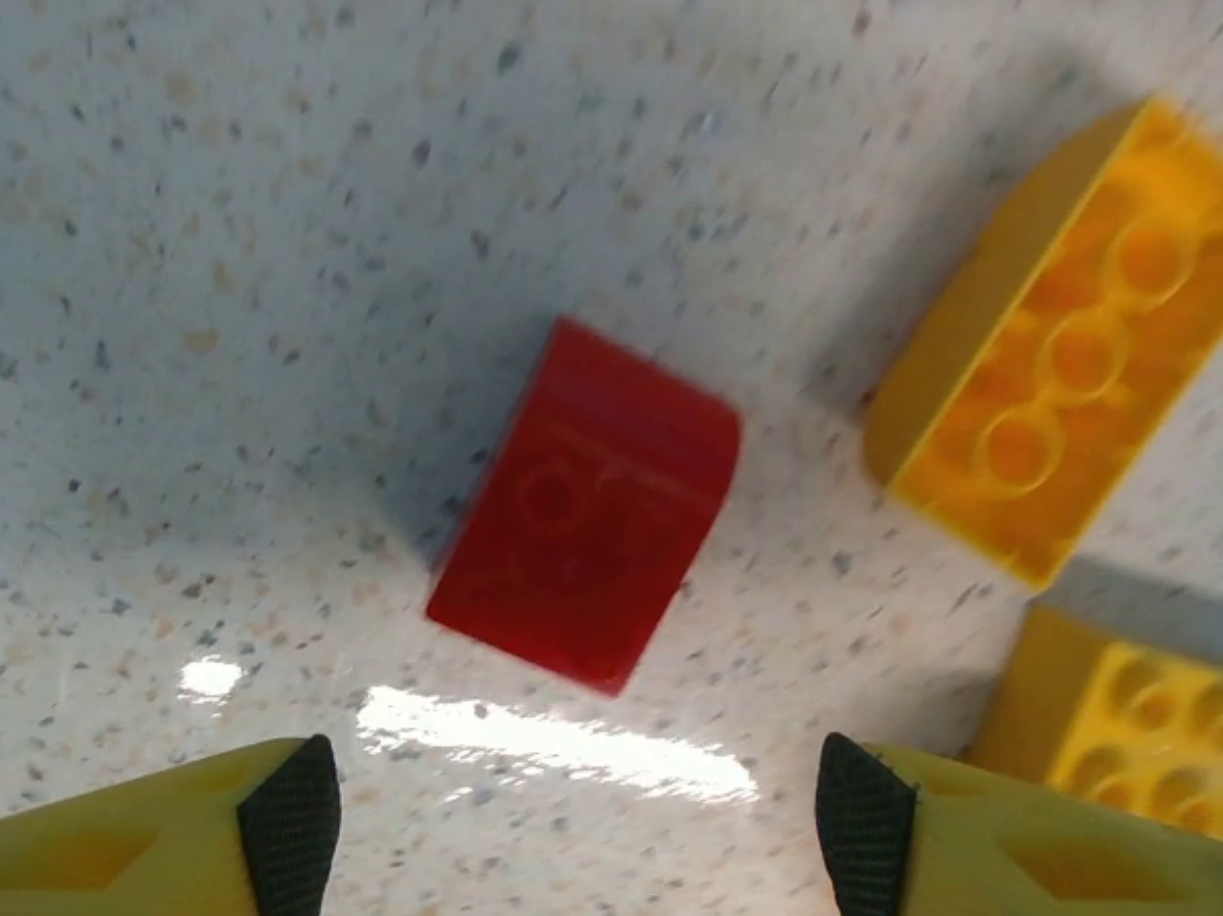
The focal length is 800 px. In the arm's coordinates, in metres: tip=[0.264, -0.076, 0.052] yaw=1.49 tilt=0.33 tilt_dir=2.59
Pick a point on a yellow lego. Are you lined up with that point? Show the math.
Yellow lego: at (1062, 342)
Going straight down, the gripper lands at: (554, 694)
Gap right in the image ≈ 0.072 m
Gap up in the image ≈ 0.051 m
Image right, in the arm's axes = (cos(yaw), sin(yaw)) = (cos(1.49), sin(1.49)) = (0.081, 0.997)
Image up, in the arm's axes = (-sin(yaw), cos(yaw)) = (-0.997, 0.081)
Move = gap right * image right + gap up * image up = 0.072 * (0.081, 0.997) + 0.051 * (-0.997, 0.081) = (-0.045, 0.076) m
Target = tip + move = (0.264, -0.076) + (-0.045, 0.076) = (0.219, 0.000) m
Length of the move = sqrt((-0.045)^2 + 0.076^2) = 0.088 m
Lined up (within 0.02 m)? 0.088 >= 0.02, so no
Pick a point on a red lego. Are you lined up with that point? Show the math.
Red lego: at (590, 522)
Going straight down, the gripper lands at: (554, 694)
Gap right in the image ≈ 0.005 m
Gap up in the image ≈ 0.025 m
Image right, in the arm's axes = (cos(yaw), sin(yaw)) = (cos(1.49), sin(1.49)) = (0.081, 0.997)
Image up, in the arm's axes = (-sin(yaw), cos(yaw)) = (-0.997, 0.081)
Move = gap right * image right + gap up * image up = 0.005 * (0.081, 0.997) + 0.025 * (-0.997, 0.081) = (-0.025, 0.007) m
Target = tip + move = (0.264, -0.076) + (-0.025, 0.007) = (0.239, -0.069) m
Length of the move = sqrt((-0.025)^2 + 0.007^2) = 0.026 m
Lined up (within 0.02 m)? 0.026 >= 0.02, so no
